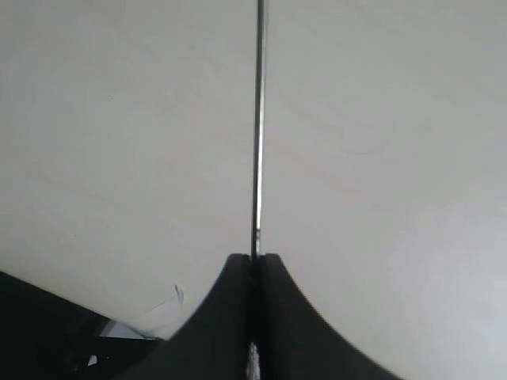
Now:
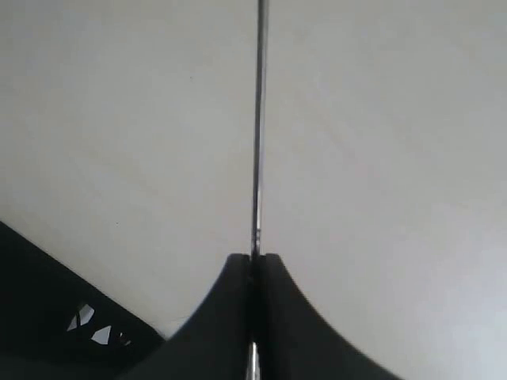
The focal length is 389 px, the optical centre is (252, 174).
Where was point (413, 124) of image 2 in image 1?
[296, 97]
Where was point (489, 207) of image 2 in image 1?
[376, 149]
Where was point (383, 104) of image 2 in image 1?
[268, 86]
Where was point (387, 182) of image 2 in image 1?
[290, 147]
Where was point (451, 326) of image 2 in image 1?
[380, 257]
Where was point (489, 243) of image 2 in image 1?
[386, 178]
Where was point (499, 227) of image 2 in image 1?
[389, 163]
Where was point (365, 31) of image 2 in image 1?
[239, 34]
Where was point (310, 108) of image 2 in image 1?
[213, 101]
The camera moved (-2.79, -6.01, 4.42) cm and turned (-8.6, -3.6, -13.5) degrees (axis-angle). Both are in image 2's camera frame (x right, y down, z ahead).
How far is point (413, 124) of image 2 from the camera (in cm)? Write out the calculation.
In image 1: (296, 97)
Lens distortion: small
With the camera's turn undone = (296, 97) rotated by (8.6, 3.6, 13.5) degrees = (348, 50)
Disparity in y = 50 − 124 = -74 px
Pixels from centre = 50 − 174 = -124 px
Depth = (focal length × move down − pixels from centre × move ahead) / disparity = (389 × (-6.01) − (-124) × 4.42) / (-74) = (-2337.89 − (-548.08)) / (-74) = -1789.81 / (-74) = 24.2 cm
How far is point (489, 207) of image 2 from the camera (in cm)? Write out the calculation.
In image 1: (376, 149)
Lens distortion: small
With the camera's turn undone = (376, 149) rotated by (8.6, 3.6, 13.5) degrees = (415, 123)
Disparity in y = 123 − 207 = -84 px
Pixels from centre = 123 − 174 = -51 px
Depth = (focal length × move down − pixels from centre × move ahead) / disparity = (389 × (-6.01) − (-51) × 4.42) / (-84) = (-2337.89 − (-225.42)) / (-84) = -2112.47 / (-84) = 25.1 cm
